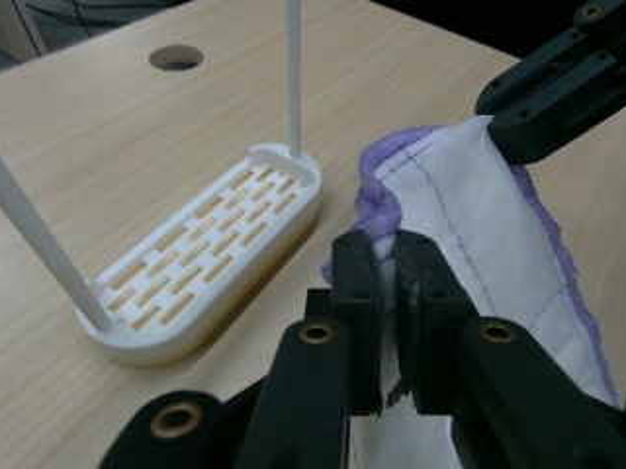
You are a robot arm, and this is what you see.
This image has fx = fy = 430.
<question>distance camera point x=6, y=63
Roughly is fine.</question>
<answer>Estimated at 59 in.</answer>
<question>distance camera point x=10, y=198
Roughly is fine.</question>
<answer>Estimated at 5 in.</answer>
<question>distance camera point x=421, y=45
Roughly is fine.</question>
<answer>Estimated at 18 in.</answer>
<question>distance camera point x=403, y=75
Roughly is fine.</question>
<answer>Estimated at 16 in.</answer>
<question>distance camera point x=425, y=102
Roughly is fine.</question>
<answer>Estimated at 15 in.</answer>
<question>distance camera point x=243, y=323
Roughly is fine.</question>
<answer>Estimated at 9 in.</answer>
